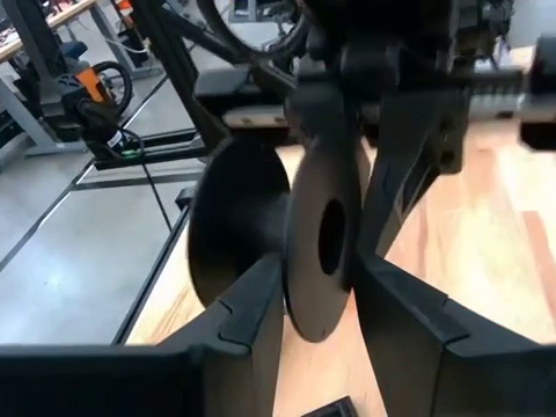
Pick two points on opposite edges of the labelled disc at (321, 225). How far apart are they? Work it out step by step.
Real size ~ 6.1 cm
Edge pixels: (307, 339), (331, 154)
Size in pixels = sqrt((331 - 307)**2 + (339 - 154)**2) = 187 px
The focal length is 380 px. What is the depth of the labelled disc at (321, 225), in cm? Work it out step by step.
Distance = focal length * real size / size in pixels = 380 * 6.1 / 187 = 12.4 cm
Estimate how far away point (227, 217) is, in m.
0.123
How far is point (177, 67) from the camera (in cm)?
53.1
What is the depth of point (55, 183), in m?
2.539
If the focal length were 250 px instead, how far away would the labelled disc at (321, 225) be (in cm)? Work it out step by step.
Distance = focal length * real size / size in pixels = 250 * 6.1 / 187 = 8.2 cm
